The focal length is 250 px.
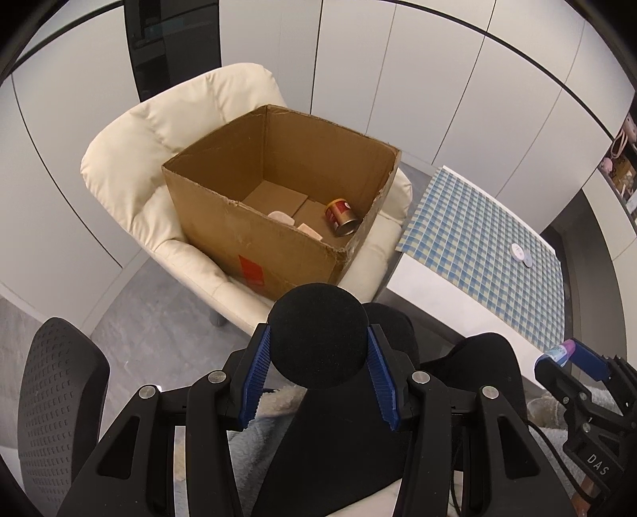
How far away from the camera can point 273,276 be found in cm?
36.1

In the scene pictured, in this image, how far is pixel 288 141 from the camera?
18.65 inches

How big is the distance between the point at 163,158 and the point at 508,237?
2.907 ft

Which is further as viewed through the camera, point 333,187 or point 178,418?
point 333,187

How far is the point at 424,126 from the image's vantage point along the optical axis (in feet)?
3.755

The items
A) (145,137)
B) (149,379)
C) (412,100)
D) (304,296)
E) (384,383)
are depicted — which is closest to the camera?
(384,383)

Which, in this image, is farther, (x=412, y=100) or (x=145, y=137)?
(x=412, y=100)

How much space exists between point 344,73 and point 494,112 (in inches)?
35.10

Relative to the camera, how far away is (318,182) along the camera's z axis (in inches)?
20.79

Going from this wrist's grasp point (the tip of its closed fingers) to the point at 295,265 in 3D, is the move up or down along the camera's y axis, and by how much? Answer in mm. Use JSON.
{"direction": "up", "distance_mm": 41}

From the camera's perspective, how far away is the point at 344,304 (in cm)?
11.9

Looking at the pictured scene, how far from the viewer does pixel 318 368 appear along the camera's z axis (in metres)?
0.111

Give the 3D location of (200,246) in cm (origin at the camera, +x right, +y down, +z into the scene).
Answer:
(-21.3, -4.3, 41.3)

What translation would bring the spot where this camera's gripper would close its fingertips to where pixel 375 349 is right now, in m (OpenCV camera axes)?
(0.027, 0.001, -0.026)

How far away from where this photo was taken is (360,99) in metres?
1.215

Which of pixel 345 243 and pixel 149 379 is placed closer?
pixel 345 243

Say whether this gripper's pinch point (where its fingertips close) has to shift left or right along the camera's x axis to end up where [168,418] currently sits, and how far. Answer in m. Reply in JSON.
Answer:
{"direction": "left", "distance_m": 0.051}

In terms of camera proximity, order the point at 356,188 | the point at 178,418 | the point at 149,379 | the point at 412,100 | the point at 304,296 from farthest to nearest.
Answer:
1. the point at 412,100
2. the point at 149,379
3. the point at 356,188
4. the point at 304,296
5. the point at 178,418

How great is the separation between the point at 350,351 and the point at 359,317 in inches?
0.68

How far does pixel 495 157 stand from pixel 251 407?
1563mm

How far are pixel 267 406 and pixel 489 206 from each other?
2.579 ft

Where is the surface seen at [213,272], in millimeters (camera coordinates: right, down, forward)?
(-155, 3, 342)

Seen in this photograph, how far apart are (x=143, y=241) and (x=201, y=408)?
0.402 m

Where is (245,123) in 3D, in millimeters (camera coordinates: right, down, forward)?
(-139, -284, 398)

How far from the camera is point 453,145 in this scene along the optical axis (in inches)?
44.51

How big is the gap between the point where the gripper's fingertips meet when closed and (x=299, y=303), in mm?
22

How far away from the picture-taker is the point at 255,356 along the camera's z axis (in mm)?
91
